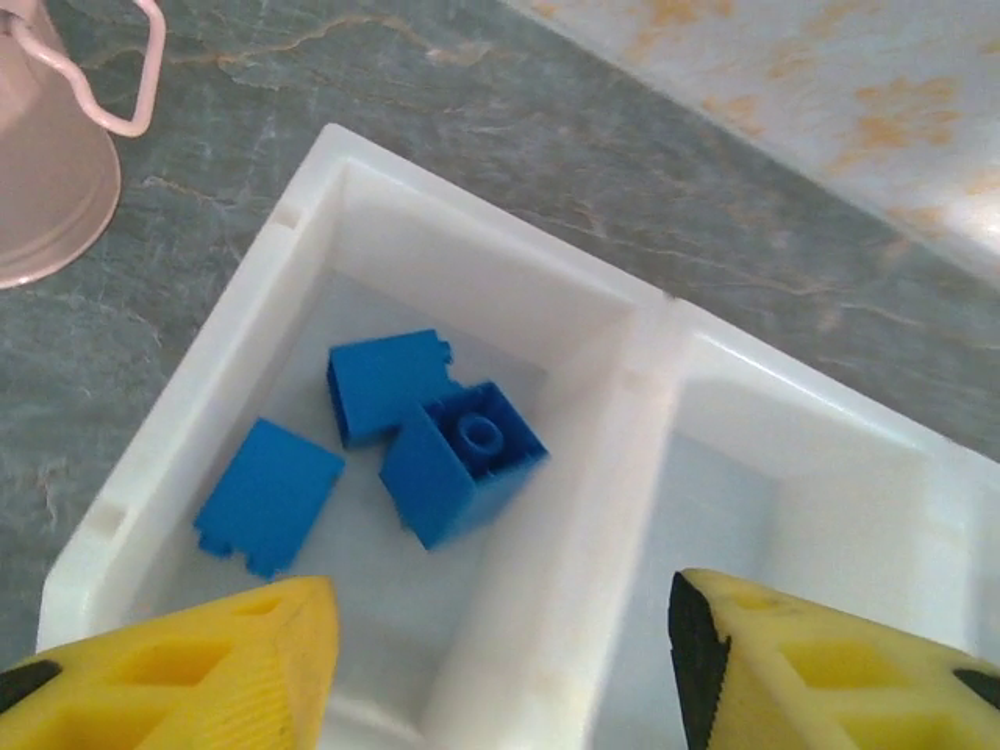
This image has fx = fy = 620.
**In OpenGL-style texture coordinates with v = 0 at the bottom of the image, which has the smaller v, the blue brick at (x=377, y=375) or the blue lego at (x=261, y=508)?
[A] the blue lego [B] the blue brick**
A

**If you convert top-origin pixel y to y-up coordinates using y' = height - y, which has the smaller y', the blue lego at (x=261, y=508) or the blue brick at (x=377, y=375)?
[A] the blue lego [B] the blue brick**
A

